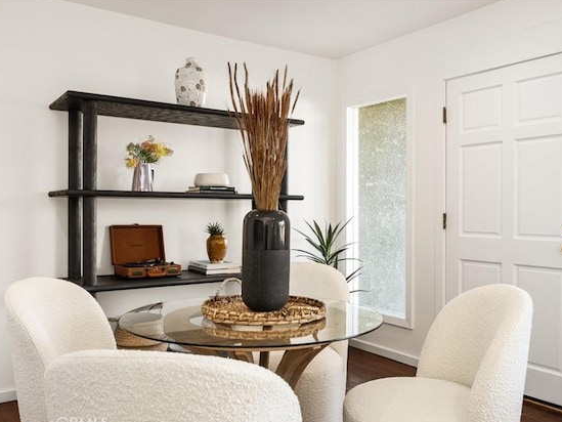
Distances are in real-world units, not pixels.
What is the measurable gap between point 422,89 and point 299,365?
255 cm

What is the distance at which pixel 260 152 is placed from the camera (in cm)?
168

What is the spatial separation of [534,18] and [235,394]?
9.97 ft

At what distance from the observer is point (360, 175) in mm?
4364

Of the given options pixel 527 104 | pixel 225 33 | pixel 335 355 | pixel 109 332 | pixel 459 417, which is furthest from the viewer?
pixel 225 33

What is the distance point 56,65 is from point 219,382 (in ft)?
9.52

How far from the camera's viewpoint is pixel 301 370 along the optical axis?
188 cm

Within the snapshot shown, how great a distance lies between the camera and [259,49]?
4.05m

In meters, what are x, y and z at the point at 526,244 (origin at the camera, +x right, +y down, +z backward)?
(1.48, 0.20, -3.07)

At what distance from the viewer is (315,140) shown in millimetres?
4370

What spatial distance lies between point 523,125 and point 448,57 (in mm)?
756

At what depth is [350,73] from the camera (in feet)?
14.2

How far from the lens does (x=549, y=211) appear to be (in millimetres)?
2957

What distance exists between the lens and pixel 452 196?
3519 mm

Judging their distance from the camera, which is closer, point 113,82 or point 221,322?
point 221,322

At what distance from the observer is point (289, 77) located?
4.25m

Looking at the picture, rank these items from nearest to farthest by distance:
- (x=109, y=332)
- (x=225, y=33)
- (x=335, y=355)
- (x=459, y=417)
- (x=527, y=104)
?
(x=459, y=417), (x=109, y=332), (x=335, y=355), (x=527, y=104), (x=225, y=33)

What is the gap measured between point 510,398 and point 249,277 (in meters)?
0.87

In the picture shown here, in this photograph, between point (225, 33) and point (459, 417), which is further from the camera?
point (225, 33)

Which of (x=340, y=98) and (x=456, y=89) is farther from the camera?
(x=340, y=98)

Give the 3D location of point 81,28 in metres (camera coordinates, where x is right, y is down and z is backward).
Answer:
(-1.28, -1.17, -3.27)

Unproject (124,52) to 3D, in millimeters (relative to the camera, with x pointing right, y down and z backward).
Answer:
(-1053, -1063, -3438)

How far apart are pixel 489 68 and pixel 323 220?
70.7 inches
